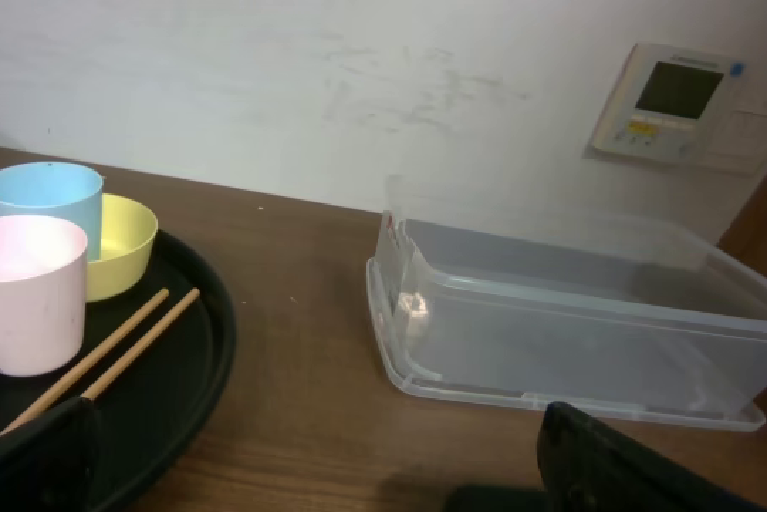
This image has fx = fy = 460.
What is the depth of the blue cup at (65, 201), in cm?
32.9
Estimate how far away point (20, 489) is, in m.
0.071
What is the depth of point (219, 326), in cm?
35.0
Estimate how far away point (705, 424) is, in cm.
36.3
